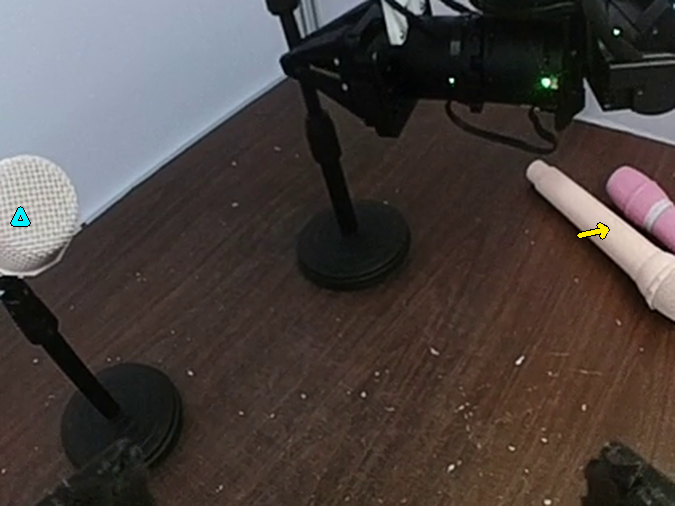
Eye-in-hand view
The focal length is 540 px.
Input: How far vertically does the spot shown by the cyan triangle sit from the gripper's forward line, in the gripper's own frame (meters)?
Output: Up: 0.009 m
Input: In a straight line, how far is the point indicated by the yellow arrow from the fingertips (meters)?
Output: 0.425 m
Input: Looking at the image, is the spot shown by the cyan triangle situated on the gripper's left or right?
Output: Left
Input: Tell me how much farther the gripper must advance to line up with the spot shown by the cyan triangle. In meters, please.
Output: 0.093 m
